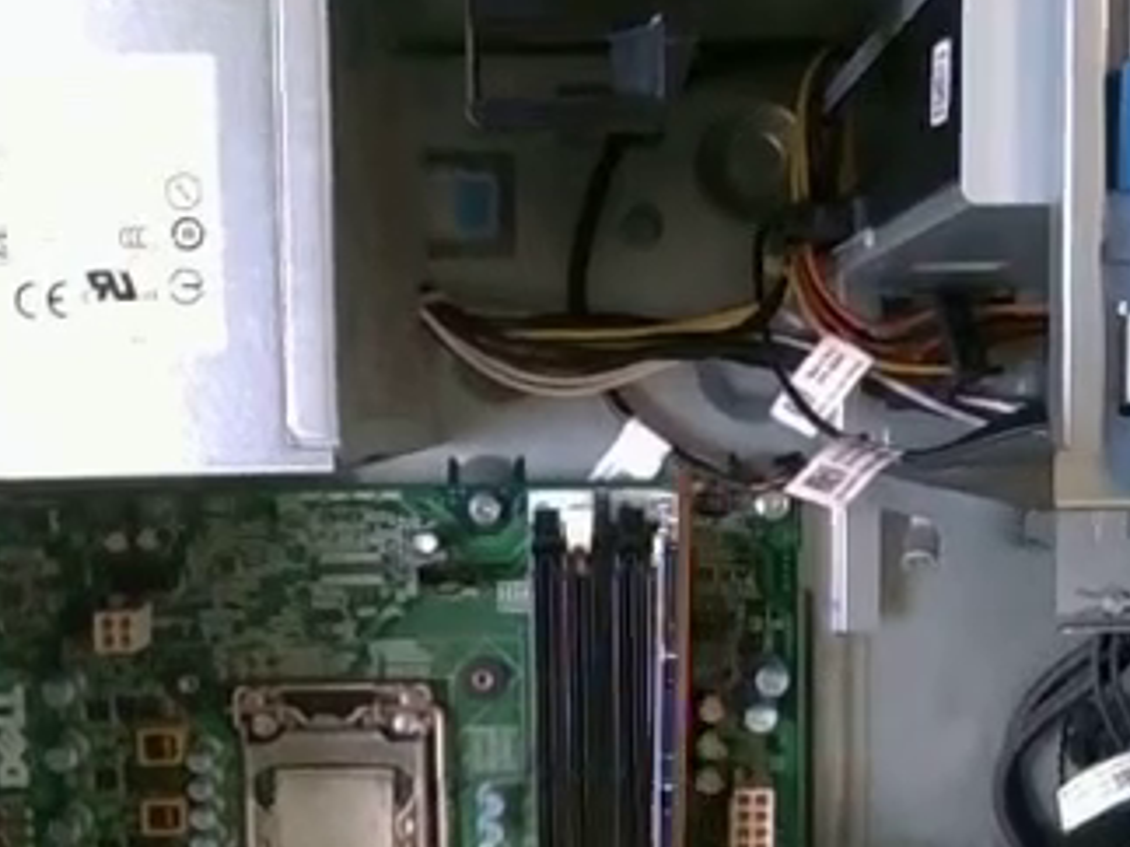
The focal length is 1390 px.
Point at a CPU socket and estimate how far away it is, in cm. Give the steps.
Location: (337, 754)
Opposite edges: (246, 812), (435, 812)
Size in the image = 435 − 246 = 189 px
True size ≈ 4.8 cm
Distance from the camera = focal length × true size ÷ size in the image = 1390 × 4.8 ÷ 189 = 35.3 cm
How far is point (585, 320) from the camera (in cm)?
34.4
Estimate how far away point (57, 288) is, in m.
0.20
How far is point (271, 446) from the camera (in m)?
0.20
